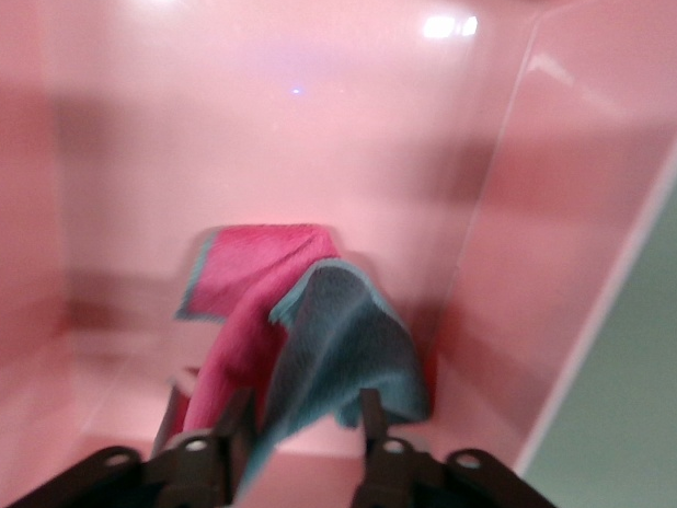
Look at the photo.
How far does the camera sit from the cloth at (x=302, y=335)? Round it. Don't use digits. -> seven inches
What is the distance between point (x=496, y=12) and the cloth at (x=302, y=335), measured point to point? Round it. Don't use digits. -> seven inches
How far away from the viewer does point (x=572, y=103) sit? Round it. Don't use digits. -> seven inches
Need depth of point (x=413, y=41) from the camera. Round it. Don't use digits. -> eight inches
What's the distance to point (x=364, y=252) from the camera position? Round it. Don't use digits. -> ten inches
